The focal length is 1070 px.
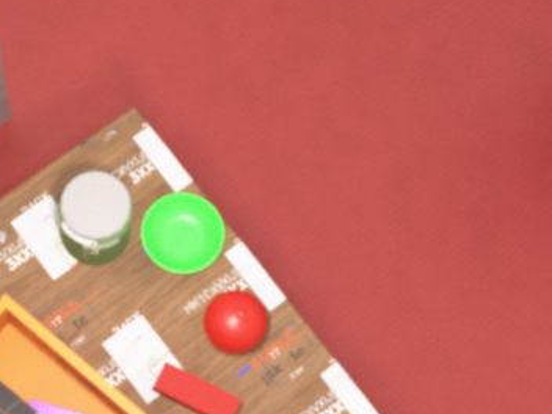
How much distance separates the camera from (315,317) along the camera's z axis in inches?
79.27

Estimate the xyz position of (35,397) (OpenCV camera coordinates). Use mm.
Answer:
(-262, 208, 1142)

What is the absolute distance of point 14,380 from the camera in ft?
3.752

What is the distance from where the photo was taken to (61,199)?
3.607 ft

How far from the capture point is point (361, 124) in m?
2.144

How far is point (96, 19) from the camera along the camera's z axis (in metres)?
2.117

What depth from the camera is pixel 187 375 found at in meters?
1.153

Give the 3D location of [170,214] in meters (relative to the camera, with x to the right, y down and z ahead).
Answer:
(-0.121, 0.008, 1.224)

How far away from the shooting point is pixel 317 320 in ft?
6.601

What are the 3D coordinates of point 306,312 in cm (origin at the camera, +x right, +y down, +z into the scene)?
(5.7, 19.8, 201.3)

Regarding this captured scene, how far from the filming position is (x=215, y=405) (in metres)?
1.149

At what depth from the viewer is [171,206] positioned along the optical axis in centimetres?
122.0
